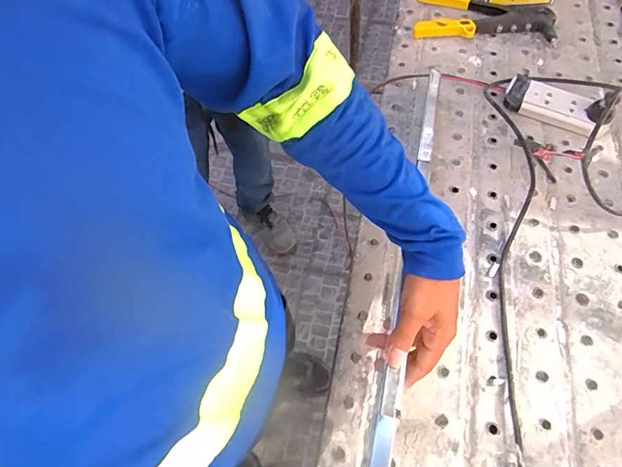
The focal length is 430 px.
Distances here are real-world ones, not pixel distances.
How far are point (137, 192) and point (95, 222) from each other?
25mm

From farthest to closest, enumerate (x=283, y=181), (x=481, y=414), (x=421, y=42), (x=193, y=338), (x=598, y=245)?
(x=283, y=181) → (x=421, y=42) → (x=598, y=245) → (x=481, y=414) → (x=193, y=338)

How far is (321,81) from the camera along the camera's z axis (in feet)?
1.16

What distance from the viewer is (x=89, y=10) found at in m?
0.19

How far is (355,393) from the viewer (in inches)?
19.39

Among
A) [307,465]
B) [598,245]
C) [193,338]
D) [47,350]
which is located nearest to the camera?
[47,350]

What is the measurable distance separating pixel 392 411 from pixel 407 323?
77 mm

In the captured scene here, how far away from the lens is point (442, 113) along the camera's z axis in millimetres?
667

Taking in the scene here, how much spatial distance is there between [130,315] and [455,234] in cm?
28.3

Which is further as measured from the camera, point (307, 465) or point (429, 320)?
point (307, 465)

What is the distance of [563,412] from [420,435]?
0.518 feet

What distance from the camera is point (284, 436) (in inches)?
51.08

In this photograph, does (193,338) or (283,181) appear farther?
(283,181)

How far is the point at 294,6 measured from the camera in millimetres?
333

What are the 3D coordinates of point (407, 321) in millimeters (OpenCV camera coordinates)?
(90, 80, 394)

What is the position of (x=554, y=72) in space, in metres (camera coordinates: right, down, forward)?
(0.413, -0.272, 0.682)

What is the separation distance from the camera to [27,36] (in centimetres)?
16.9

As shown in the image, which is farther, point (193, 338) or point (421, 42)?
point (421, 42)

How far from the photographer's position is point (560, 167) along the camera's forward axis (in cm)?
59.9

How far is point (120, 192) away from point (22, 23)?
7.7cm

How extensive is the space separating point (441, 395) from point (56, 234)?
0.42m

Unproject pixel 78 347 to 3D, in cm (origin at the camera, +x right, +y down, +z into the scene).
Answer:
(-10.5, 5.2, 21.1)

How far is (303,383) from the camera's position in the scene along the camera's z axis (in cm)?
129.5
